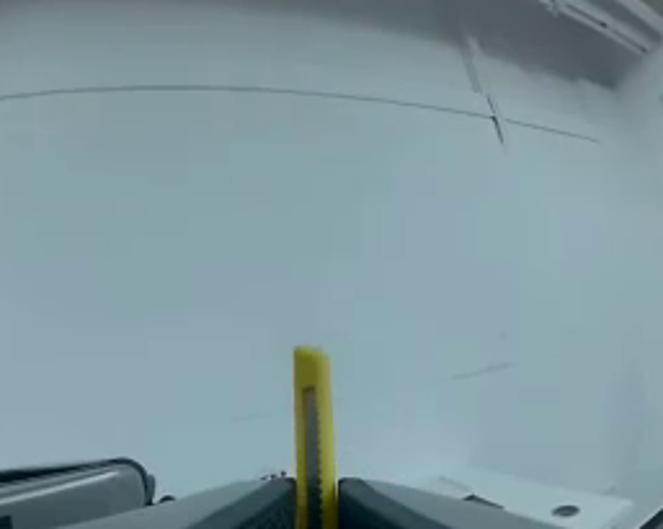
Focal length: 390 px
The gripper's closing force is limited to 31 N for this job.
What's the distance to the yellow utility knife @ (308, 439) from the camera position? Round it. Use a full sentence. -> The distance between the camera and the yellow utility knife @ (308, 439) comes out to 0.1 m.
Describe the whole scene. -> A gripper with dark fingers is seen from its wrist camera, holding a yellow utility knife that points away from the camera. Behind it is a broad, pale, mostly empty surface with a few thin dark lines. Part of a grey object with a dark rim shows at the lower left.
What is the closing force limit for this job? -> 31 N
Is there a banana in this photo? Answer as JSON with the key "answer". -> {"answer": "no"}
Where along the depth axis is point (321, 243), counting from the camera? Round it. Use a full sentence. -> In this image, the depth of point (321, 243) is roughly 1.2 m.
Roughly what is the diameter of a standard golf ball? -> About 43 mm
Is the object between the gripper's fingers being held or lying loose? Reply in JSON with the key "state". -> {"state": "held"}
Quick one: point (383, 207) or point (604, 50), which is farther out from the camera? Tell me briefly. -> For point (604, 50) versus point (383, 207), the deeper object is point (604, 50).
